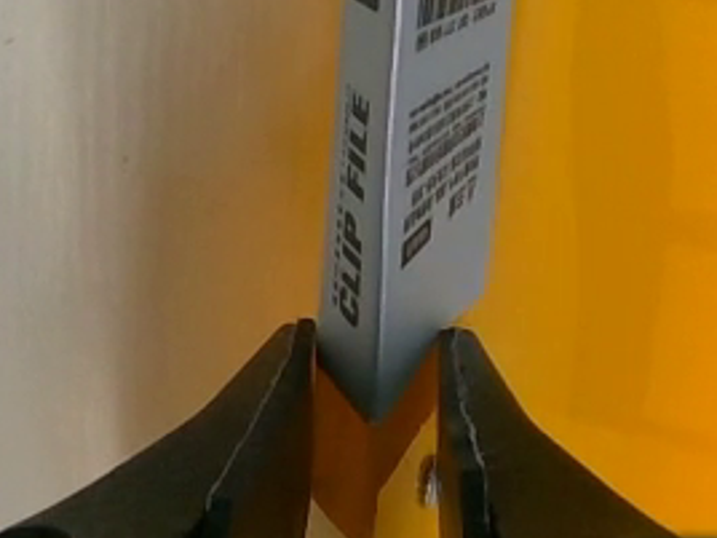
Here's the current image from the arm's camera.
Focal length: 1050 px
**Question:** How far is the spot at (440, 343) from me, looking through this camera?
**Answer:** 14.1 cm

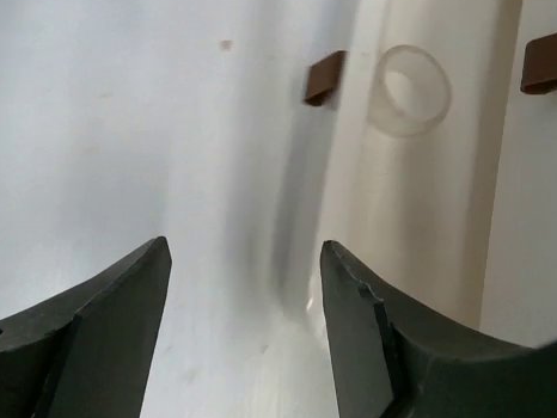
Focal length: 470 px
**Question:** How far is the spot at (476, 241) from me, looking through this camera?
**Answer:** 29.5 cm

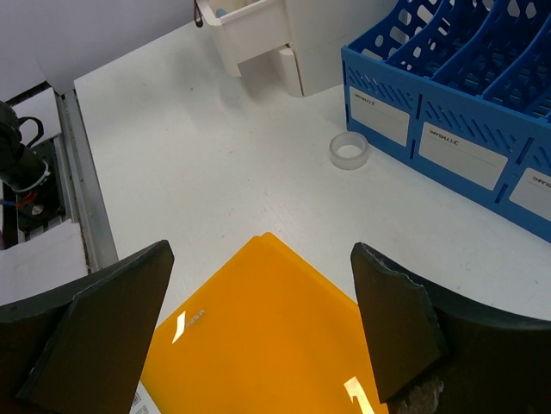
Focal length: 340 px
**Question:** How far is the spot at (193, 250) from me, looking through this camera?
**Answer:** 42.1 cm

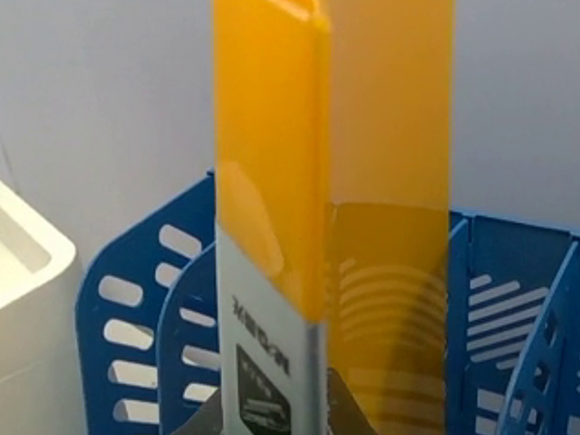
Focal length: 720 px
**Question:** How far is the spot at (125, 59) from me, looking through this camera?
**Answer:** 63.8 cm

